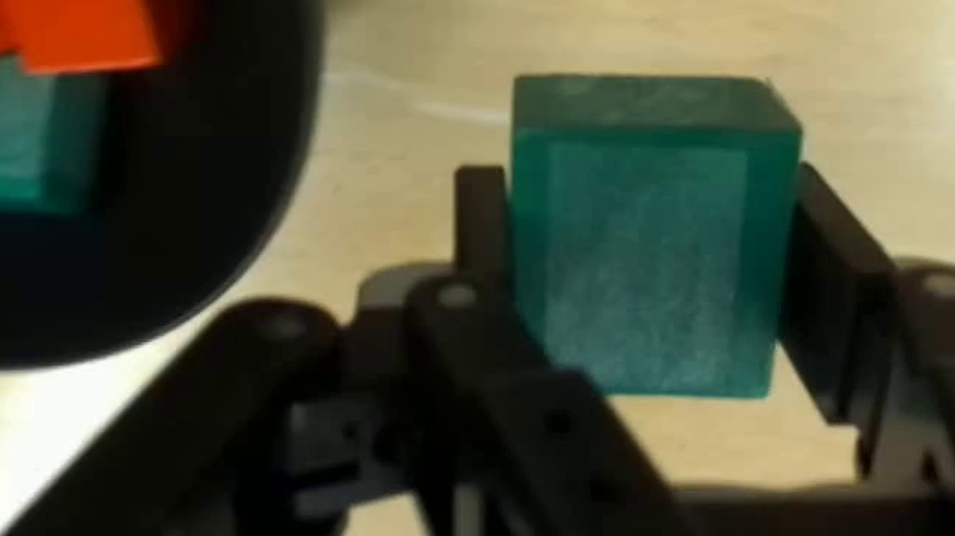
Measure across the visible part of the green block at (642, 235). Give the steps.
Actual span ≈ 3.7 cm
Edges: (510, 231), (788, 240)
Span in pixels = √((788 - 510)² + (240 - 231)²) = 278 px
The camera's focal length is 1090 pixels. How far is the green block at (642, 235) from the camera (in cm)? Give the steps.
Depth = focal length · actual span / span in pixels = 1090 · 3.7 / 278 = 14.5 cm
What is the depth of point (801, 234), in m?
0.150
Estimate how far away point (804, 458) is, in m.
0.306
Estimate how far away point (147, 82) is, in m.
0.244
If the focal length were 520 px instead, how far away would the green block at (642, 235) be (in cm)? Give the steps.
Depth = focal length · actual span / span in pixels = 520 · 3.7 / 278 = 6.9 cm
